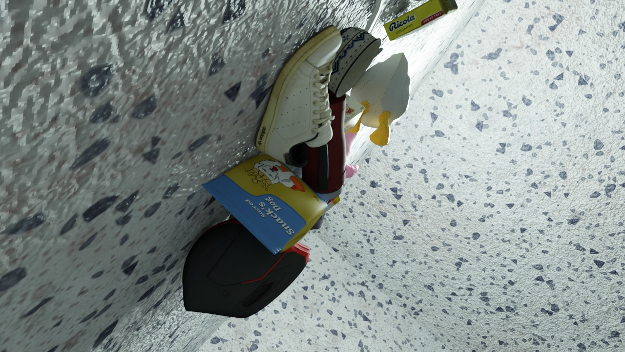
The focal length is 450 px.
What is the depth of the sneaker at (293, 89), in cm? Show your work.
Opposite edges: (333, 26), (285, 163)
Real size across the line of sight ~ 21.6 cm
Size in the image = sqrt((333 - 285)**2 + (163 - 26)**2) = 145 px
Distance from the camera = focal length * real size / size in the image = 450 * 21.6 / 145 = 67.0 cm
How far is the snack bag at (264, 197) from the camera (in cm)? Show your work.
Opposite edges: (234, 166), (305, 234)
Real size across the line of sight ~ 16.5 cm
Size in the image = sqrt((305 - 234)**2 + (234 - 166)**2) = 98 px
Distance from the camera = focal length * real size / size in the image = 450 * 16.5 / 98 = 75.8 cm
